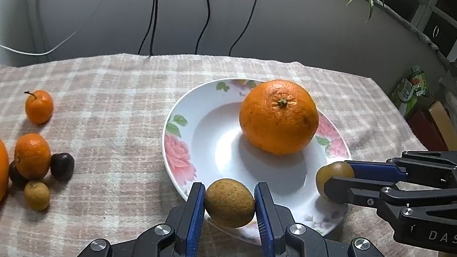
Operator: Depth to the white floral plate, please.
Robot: 0.185 m
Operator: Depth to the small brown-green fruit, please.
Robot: 0.104 m
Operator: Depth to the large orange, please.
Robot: 0.172 m
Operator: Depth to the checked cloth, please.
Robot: 0.201 m
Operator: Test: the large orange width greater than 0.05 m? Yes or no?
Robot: Yes
